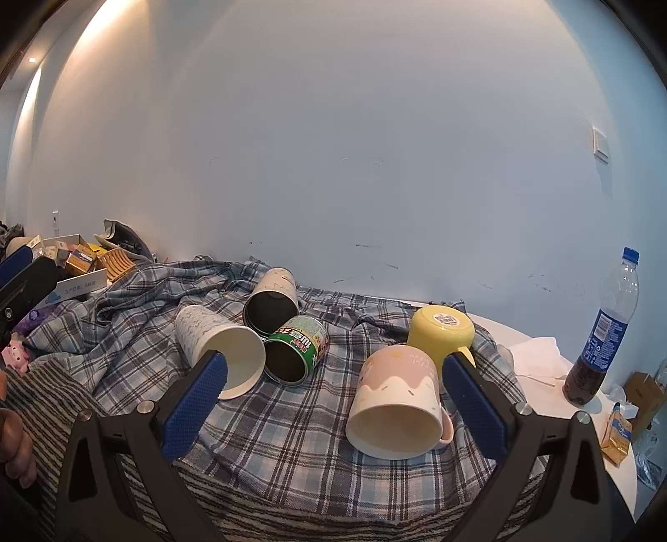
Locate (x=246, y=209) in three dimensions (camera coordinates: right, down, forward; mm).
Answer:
(-196, -158, 550)

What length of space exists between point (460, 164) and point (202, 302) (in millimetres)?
591

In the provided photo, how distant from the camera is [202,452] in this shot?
17.3cm

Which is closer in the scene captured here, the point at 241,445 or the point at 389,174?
the point at 241,445

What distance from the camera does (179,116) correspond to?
47.9cm

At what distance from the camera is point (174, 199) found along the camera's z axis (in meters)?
0.559

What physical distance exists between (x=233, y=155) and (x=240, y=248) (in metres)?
0.222

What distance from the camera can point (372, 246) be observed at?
0.543 m

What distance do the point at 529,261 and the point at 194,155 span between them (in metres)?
0.875

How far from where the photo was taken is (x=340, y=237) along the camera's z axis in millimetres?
546

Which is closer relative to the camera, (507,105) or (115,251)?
(507,105)

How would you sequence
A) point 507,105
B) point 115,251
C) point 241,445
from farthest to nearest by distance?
point 115,251, point 507,105, point 241,445

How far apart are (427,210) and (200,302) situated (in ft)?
1.629

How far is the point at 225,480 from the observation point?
152 millimetres

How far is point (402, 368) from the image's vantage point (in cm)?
20.9

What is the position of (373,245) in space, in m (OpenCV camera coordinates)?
(0.089, -0.072, 0.543)

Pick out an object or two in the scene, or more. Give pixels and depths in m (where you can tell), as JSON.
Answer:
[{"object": "yellow mug", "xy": [442, 336], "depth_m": 0.263}, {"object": "cola bottle", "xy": [605, 338]}, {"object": "white patterned paper cup", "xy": [217, 346]}, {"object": "small packet", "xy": [619, 434]}, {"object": "white table", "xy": [550, 397]}, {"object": "green can", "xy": [296, 348], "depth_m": 0.264}]

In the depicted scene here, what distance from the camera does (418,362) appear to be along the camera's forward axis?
0.219m
